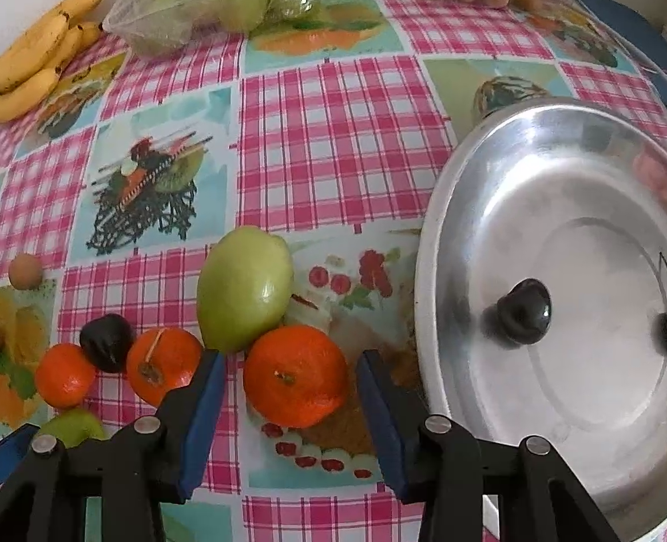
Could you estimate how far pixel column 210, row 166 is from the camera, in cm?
19.0 cm

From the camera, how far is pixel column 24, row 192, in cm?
20.7 cm

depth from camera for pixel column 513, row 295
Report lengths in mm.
136 mm

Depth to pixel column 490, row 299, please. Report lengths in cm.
15.1 cm

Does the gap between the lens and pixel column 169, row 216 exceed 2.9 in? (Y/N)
Y

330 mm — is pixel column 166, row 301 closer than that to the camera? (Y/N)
Y

